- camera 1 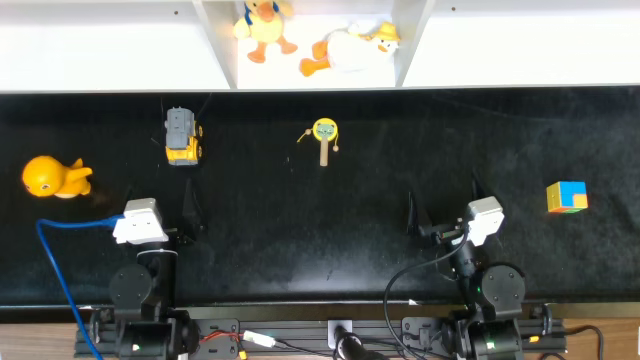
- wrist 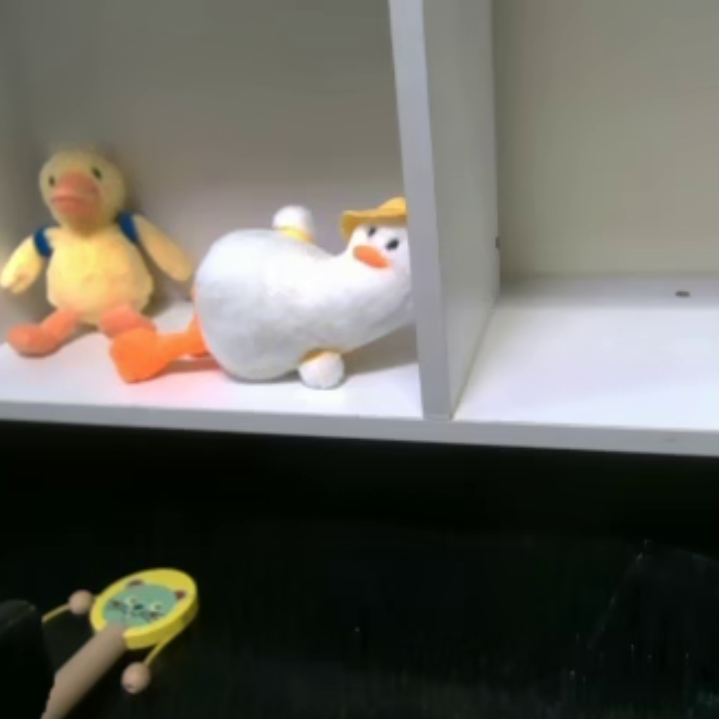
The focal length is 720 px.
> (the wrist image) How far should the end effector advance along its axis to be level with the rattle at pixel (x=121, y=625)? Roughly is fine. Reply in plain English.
About 16 centimetres.
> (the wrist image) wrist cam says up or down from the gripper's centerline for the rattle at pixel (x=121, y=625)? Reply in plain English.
That's a move down.
